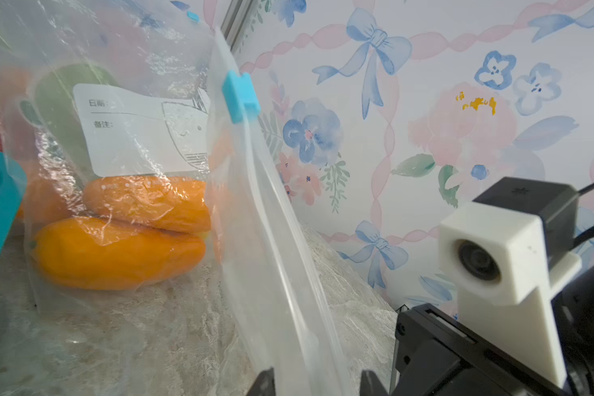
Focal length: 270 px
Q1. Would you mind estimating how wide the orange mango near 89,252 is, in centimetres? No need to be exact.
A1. The orange mango near 89,252: about 6 cm.

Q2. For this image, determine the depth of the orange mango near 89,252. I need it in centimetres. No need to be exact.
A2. Looks like 24 cm.

